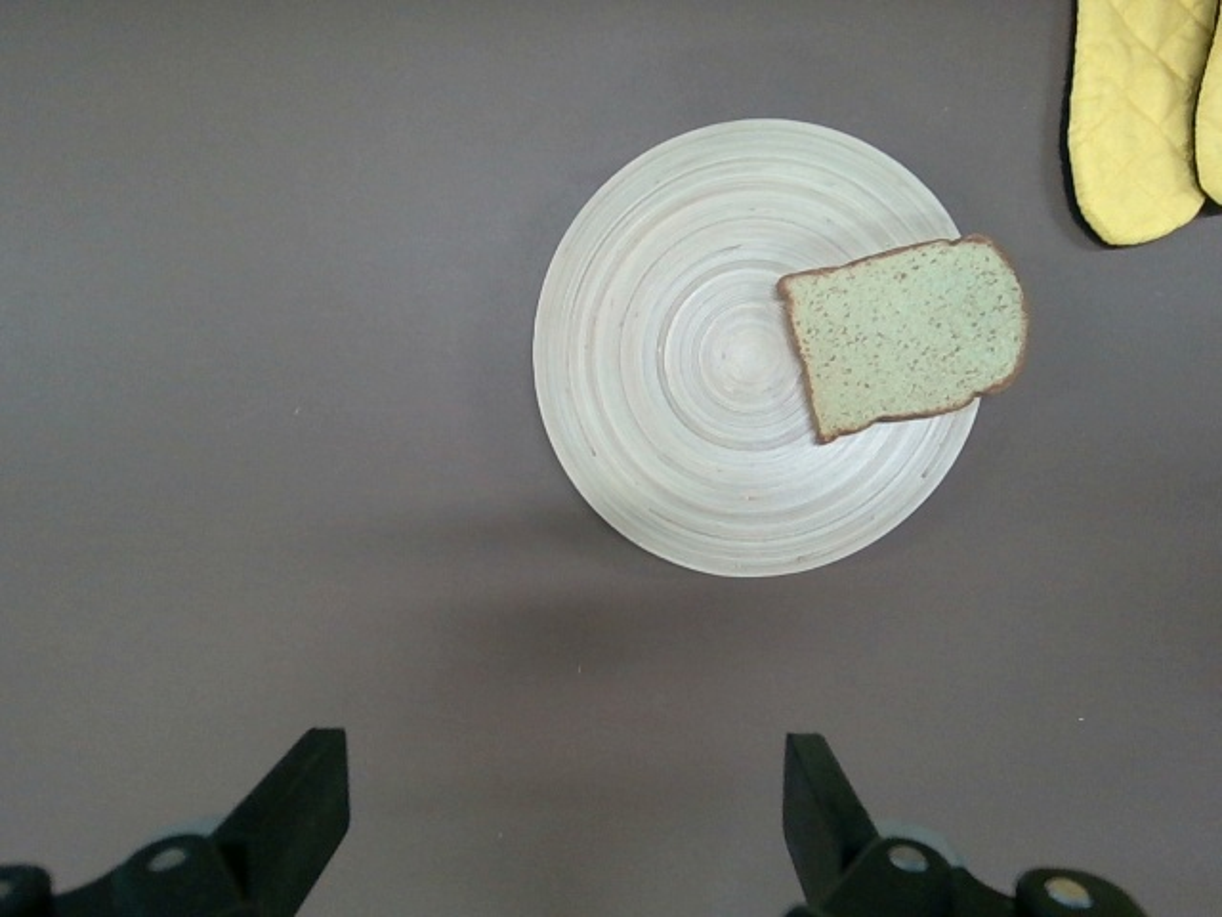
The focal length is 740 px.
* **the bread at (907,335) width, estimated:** 14.0 cm.
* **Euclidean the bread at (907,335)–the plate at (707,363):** 13.2 cm.
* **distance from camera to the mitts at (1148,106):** 48.5 cm.
